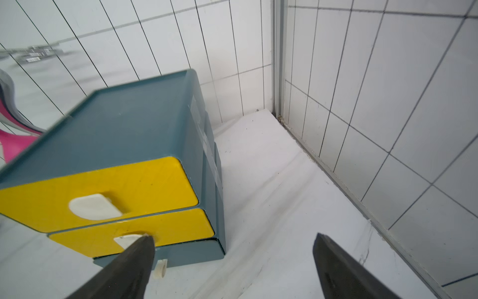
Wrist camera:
Moving straight along its axis, the tool tip reaches the level of the yellow drawer seen at <181, 226> after 81 millimetres.
To bring the tool in line with the yellow drawer seen at <181, 226>, nudge it left.
